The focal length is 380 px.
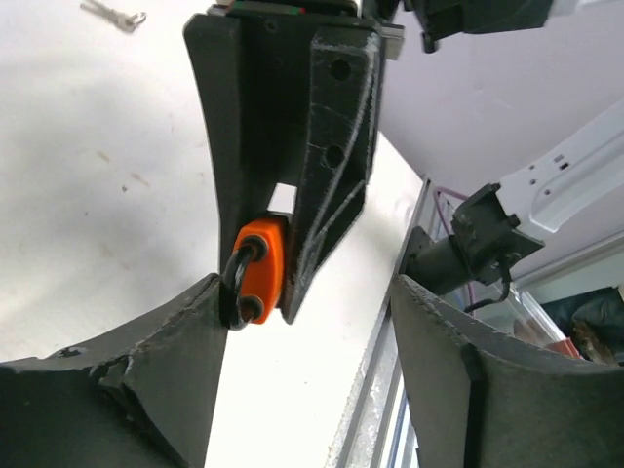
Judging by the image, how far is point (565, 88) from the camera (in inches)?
23.36

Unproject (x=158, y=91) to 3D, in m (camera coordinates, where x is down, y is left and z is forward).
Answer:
(-0.132, 0.138, 0.340)

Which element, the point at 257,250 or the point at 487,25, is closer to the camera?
the point at 257,250

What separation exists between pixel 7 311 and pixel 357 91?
193 mm

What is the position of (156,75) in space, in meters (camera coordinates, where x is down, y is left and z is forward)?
(-0.150, 0.144, 0.349)

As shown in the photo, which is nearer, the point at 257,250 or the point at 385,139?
the point at 257,250

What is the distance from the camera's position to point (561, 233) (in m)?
0.703

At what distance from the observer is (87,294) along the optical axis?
0.697 ft

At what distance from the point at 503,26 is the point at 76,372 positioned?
240 mm

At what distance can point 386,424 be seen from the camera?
324 mm

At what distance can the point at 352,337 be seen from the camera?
13.66 inches

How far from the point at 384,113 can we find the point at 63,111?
1.843ft

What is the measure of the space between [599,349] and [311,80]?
1989mm

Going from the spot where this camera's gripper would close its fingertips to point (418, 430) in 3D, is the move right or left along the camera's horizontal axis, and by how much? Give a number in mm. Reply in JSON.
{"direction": "right", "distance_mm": 32}

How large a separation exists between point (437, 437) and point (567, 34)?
0.680 m

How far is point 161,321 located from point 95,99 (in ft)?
0.859

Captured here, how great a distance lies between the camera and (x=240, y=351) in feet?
0.855

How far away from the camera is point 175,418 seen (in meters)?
0.089

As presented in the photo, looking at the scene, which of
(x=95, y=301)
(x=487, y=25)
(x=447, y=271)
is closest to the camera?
(x=487, y=25)

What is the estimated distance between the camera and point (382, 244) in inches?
18.78

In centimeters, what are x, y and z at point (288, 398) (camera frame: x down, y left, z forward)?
(11.3, 1.7, 26.7)

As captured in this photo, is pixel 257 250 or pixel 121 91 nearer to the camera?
pixel 257 250

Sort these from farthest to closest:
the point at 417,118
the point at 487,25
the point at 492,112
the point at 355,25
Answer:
the point at 417,118, the point at 492,112, the point at 487,25, the point at 355,25

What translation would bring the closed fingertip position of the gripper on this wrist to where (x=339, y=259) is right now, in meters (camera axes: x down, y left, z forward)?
(0.005, -0.028, 0.248)

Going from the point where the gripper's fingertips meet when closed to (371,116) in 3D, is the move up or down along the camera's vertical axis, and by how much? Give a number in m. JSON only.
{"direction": "up", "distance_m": 0.068}

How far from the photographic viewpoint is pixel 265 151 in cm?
18.6

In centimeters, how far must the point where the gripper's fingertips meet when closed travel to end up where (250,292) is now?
2.9
